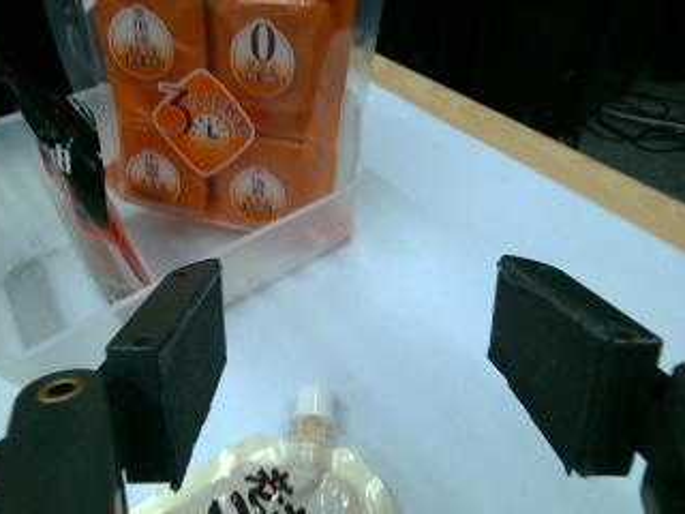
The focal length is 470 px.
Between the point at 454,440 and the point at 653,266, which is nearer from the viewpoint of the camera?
the point at 454,440

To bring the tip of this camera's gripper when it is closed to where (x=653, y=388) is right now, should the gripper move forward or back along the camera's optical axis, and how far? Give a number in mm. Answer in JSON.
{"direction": "back", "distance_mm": 42}

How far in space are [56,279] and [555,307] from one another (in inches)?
12.32

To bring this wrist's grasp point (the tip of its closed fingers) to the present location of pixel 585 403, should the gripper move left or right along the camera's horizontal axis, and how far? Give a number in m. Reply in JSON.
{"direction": "right", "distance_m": 0.034}

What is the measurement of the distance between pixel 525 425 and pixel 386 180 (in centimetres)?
19.9

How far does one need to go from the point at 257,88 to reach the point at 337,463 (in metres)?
0.194

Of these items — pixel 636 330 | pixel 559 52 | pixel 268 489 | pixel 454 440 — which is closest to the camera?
pixel 636 330

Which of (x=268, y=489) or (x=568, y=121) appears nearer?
(x=268, y=489)

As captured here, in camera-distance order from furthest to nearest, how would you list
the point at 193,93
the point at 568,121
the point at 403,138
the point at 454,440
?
the point at 568,121 → the point at 403,138 → the point at 193,93 → the point at 454,440

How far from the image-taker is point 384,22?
1364 mm

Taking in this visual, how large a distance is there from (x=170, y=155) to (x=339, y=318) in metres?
0.142

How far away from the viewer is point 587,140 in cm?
161.3

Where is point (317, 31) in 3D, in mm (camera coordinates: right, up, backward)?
(-13, 114, -233)

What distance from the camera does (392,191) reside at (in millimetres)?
350

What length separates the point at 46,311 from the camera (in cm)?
28.0

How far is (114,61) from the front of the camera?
0.253 meters

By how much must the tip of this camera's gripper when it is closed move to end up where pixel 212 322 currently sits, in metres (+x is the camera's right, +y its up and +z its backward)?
(-0.029, -0.006, 0.021)

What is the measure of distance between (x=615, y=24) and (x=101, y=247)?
5.018 ft

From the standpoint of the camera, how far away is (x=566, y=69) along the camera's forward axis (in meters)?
1.446

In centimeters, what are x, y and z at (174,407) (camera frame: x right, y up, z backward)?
(-2.6, -2.4, -7.1)

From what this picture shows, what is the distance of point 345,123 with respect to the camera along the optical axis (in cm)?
27.0

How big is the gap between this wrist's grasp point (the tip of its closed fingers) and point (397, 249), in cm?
19.8

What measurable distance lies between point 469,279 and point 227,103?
0.176m

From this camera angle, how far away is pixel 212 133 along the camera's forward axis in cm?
26.8

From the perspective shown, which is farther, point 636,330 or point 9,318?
point 9,318

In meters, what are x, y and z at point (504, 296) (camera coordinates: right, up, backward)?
(0.033, -0.008, -0.097)

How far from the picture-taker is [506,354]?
0.097m
